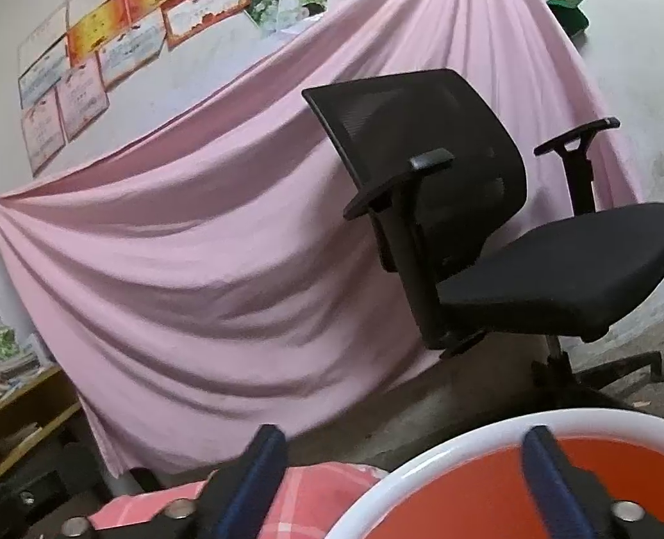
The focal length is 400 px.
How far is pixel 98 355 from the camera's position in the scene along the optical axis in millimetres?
1033

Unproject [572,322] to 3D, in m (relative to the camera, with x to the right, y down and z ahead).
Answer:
(0.274, 0.055, 0.390)

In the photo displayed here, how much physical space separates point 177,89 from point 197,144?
22.9 centimetres

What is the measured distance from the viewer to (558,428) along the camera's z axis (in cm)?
23.9

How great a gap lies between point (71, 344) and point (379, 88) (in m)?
1.12

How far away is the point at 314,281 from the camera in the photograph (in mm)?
998

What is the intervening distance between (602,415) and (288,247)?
830mm

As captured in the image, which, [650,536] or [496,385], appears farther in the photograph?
[496,385]

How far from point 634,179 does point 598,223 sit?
405 mm

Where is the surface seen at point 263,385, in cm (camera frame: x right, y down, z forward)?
(-18.9, 30.1, 100.8)

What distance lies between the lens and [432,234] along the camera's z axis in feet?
2.69

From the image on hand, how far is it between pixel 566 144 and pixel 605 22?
0.65 metres

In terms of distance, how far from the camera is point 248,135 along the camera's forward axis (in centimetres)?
98.1

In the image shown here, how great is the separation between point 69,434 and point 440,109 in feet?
5.39

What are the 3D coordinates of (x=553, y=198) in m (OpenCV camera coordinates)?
(0.568, -0.206, 0.907)

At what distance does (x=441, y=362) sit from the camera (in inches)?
41.66

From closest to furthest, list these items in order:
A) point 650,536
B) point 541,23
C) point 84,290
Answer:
1. point 650,536
2. point 541,23
3. point 84,290

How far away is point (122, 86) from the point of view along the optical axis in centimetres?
104.6

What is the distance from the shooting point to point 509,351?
1.03 metres

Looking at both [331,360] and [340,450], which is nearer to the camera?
[331,360]

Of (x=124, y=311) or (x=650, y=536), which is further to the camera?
(x=124, y=311)

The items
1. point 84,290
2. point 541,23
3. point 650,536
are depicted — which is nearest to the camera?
point 650,536

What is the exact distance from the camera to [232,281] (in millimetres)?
986
